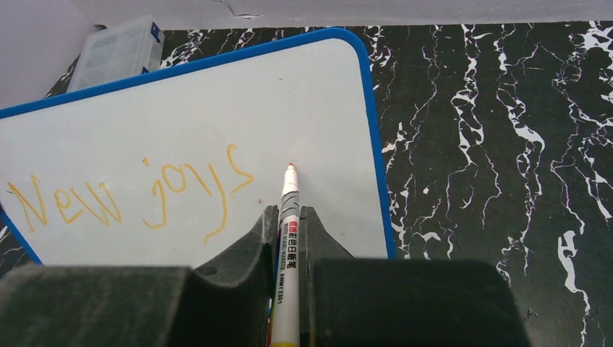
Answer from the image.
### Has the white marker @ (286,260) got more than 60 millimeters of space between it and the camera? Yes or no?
yes

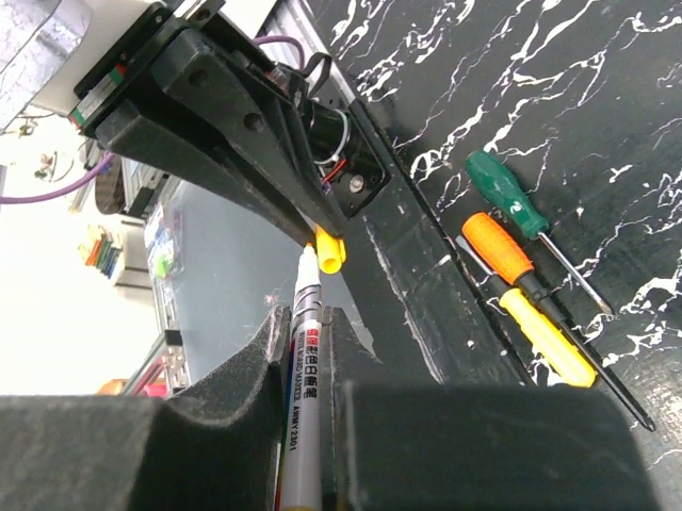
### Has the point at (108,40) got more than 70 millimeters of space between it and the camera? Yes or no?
yes

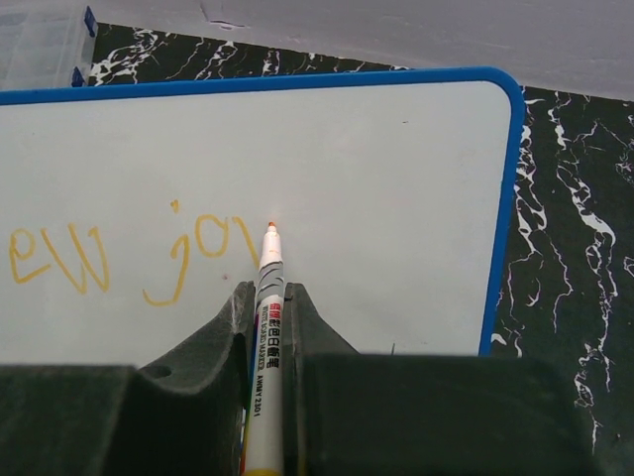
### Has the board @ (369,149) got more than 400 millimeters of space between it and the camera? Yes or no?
no

